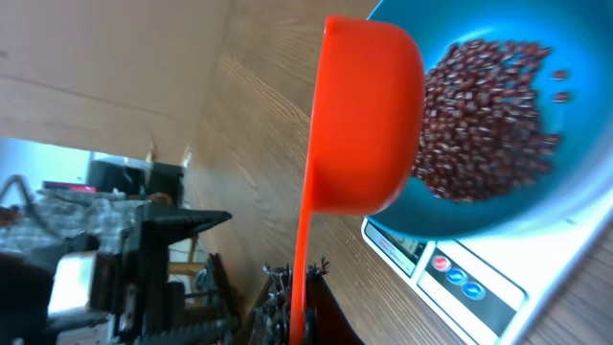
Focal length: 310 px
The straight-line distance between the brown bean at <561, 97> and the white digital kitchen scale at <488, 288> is 0.13 m.
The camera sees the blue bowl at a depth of 0.17 m.
